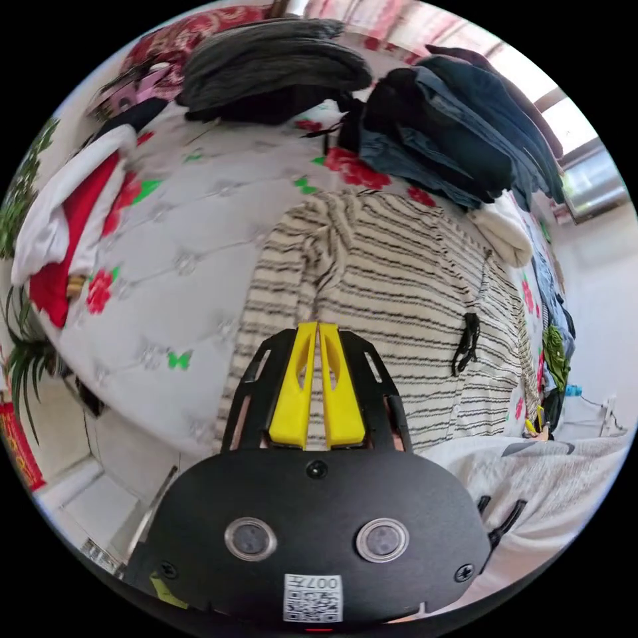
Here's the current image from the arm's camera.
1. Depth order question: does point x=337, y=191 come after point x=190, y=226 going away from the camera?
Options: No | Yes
Yes
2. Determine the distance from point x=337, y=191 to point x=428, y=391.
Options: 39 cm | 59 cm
39 cm
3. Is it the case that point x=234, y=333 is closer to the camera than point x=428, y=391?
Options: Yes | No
Yes
